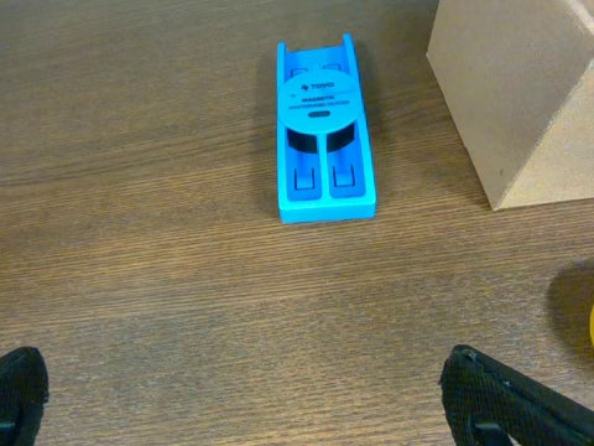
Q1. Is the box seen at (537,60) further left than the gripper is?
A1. nope

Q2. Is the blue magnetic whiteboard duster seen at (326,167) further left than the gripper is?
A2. nope

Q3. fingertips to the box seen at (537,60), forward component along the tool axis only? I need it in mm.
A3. around 107 mm

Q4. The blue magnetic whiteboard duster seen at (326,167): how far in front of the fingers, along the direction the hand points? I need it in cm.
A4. around 14 cm

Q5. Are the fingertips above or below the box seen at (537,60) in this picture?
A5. below

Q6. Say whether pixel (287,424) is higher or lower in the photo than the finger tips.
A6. lower

